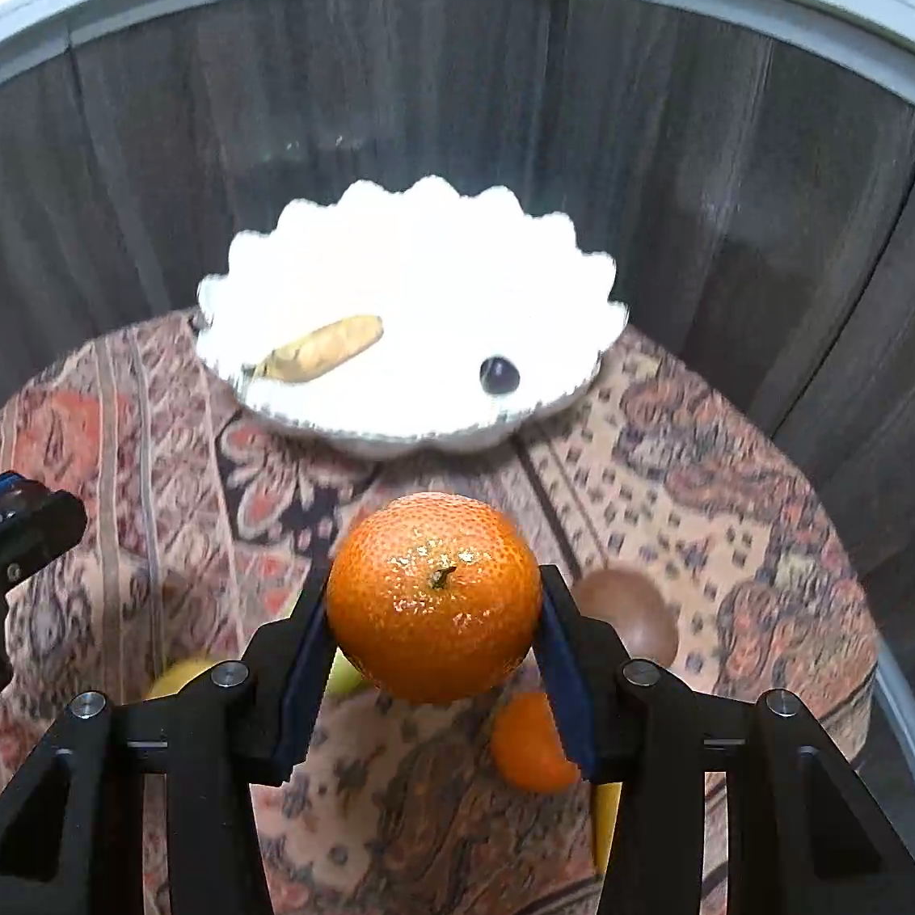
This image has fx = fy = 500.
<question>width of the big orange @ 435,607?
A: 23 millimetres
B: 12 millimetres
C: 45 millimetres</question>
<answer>C: 45 millimetres</answer>
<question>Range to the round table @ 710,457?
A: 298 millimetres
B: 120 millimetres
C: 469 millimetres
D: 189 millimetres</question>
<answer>A: 298 millimetres</answer>
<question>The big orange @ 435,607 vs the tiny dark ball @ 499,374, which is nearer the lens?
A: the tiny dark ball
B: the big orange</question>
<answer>B: the big orange</answer>
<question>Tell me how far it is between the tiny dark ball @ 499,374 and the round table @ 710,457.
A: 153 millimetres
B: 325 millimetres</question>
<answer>A: 153 millimetres</answer>
